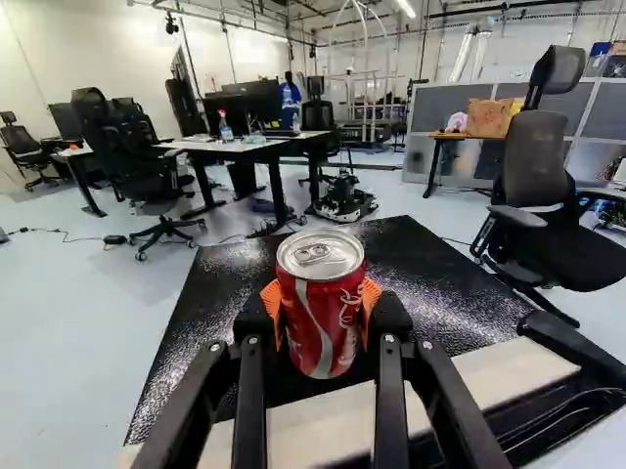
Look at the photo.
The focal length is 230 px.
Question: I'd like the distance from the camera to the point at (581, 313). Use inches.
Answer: around 48.7in

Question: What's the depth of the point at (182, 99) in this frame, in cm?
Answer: around 344.9cm

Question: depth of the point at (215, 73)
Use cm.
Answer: around 539.2cm

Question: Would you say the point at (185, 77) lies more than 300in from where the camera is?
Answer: nope

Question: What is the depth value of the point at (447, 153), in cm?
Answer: around 302.3cm

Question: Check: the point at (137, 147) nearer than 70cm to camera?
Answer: nope

